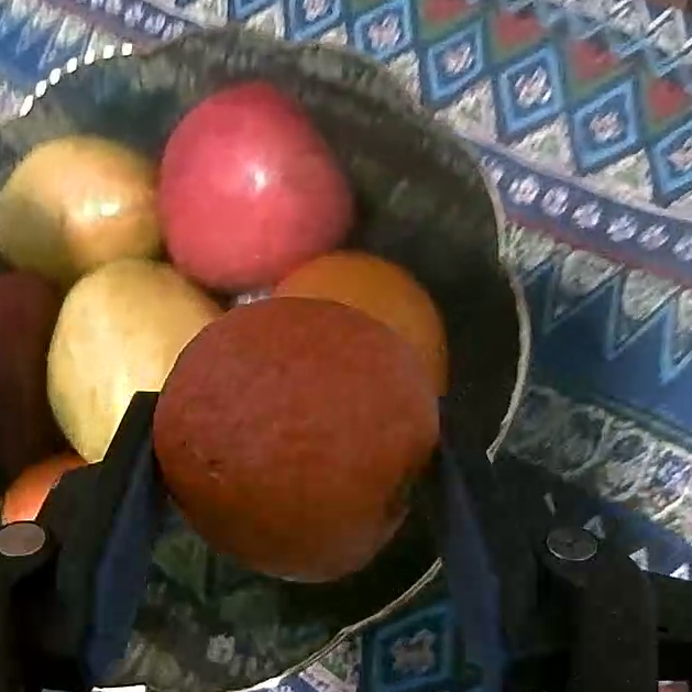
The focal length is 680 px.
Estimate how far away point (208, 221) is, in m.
0.214
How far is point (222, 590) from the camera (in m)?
0.217
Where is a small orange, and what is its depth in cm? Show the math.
Location: (375, 285)
Opposite edges: (307, 262), (445, 346)
Apparent size = √((445 - 307)² + (346 - 262)²) = 162 px
Physical size ≈ 4.8 cm
Depth = focal length × physical size / apparent size = 680 × 4.8 / 162 = 20.1 cm
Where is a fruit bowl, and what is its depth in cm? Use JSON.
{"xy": [216, 628], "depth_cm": 21.0}
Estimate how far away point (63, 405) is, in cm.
19.9
